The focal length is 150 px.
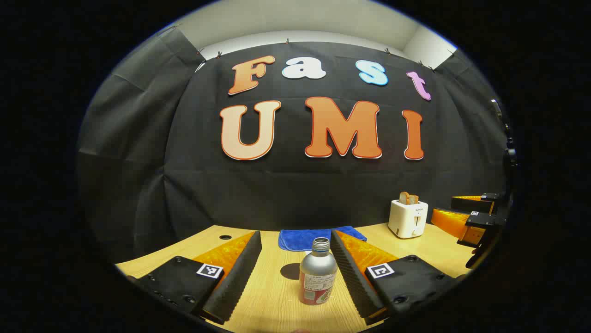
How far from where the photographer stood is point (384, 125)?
1.947 ft

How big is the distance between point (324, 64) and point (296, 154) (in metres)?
0.586

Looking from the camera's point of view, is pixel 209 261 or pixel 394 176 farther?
pixel 394 176

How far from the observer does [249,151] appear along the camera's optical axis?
0.580 meters

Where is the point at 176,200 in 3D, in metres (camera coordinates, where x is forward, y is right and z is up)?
(0.567, -0.611, -0.178)

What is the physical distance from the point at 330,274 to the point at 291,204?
0.431 metres

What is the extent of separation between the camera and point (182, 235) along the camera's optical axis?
1.850 feet

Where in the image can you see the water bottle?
(317, 272)

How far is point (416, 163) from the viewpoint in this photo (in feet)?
1.750

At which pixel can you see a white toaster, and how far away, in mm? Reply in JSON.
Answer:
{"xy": [408, 217], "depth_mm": 399}

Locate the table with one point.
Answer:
(273, 301)

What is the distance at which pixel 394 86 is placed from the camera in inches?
22.87

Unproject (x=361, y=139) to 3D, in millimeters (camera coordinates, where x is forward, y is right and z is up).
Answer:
(585, 289, 149)

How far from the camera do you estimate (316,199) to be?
59.2cm

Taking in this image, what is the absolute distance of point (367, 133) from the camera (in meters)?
0.586

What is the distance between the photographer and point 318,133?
583 mm

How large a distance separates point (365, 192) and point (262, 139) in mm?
516

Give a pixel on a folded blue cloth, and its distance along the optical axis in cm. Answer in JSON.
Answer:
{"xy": [304, 238], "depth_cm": 51.7}

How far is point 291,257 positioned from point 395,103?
93.7cm

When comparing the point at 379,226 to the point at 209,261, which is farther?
the point at 379,226

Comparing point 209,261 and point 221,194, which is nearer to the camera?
point 209,261
